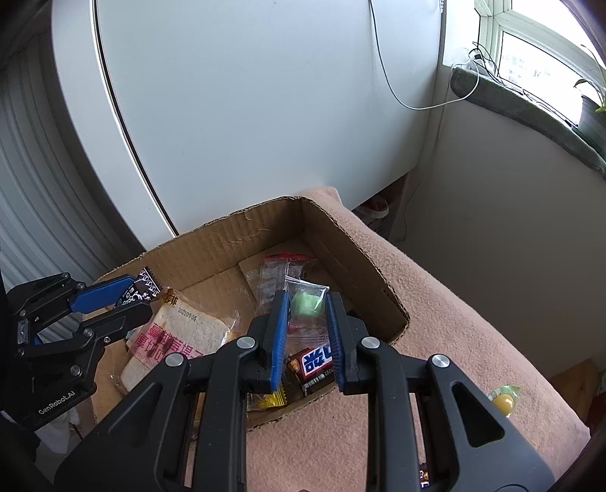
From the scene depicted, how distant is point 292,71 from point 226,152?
0.401 feet

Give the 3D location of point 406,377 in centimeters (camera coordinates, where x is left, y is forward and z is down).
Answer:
(-3.5, 6.3, 4.7)

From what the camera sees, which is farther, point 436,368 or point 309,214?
point 309,214

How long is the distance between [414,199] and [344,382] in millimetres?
723

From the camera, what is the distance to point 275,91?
0.222m

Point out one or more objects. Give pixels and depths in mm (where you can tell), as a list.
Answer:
- yellow candy (503,401)
- green candy (307,305): 118 mm
- box (341,242): 202 mm
- chocolate bar (314,361): 158 mm
- pink-brown cloth (454,341): 178 mm
- white panel (246,114): 219 mm

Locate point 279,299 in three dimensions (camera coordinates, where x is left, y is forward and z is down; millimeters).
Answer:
(12, 108, 29)

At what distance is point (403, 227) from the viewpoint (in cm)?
77.5

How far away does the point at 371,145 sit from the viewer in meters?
0.403

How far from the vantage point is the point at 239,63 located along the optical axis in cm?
17.4

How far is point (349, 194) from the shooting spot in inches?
18.07

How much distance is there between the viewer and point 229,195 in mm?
270

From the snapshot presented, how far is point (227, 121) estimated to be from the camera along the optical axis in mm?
210

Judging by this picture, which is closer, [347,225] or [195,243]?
[195,243]

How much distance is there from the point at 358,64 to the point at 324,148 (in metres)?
0.144

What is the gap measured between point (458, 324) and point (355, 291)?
11.9 cm

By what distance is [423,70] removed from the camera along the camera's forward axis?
35.8 cm

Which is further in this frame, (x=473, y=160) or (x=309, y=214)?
(x=473, y=160)
